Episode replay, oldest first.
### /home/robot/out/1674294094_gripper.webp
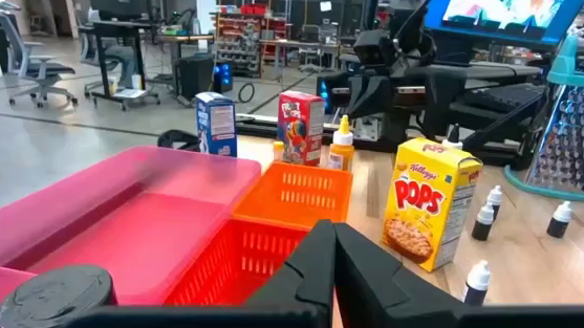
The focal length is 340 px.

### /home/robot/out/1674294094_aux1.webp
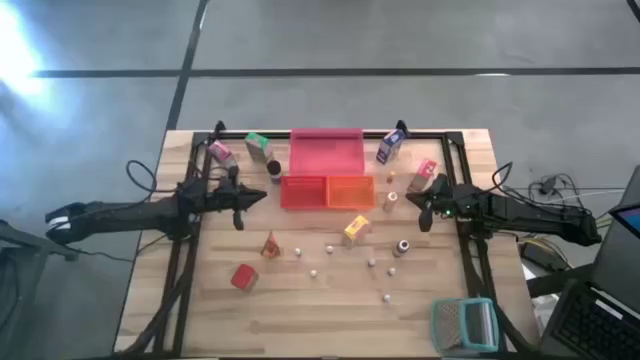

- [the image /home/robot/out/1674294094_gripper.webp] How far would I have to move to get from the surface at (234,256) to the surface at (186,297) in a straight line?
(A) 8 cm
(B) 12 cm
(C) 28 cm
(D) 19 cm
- (A)
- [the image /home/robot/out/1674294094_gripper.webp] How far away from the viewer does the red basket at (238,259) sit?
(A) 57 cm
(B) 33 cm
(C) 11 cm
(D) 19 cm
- (B)
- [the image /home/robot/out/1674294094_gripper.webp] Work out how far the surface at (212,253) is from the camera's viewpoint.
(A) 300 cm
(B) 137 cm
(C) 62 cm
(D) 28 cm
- (D)
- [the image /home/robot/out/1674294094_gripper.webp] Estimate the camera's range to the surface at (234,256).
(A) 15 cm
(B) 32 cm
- (B)
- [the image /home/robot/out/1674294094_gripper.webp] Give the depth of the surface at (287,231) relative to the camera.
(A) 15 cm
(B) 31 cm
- (B)
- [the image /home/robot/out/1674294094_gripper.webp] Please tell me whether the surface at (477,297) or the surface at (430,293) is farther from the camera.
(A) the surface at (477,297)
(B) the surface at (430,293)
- (A)
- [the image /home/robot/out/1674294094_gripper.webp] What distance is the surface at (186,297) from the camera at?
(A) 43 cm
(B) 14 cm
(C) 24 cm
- (C)
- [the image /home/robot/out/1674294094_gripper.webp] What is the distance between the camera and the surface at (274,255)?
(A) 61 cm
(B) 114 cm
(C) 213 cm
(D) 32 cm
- (D)
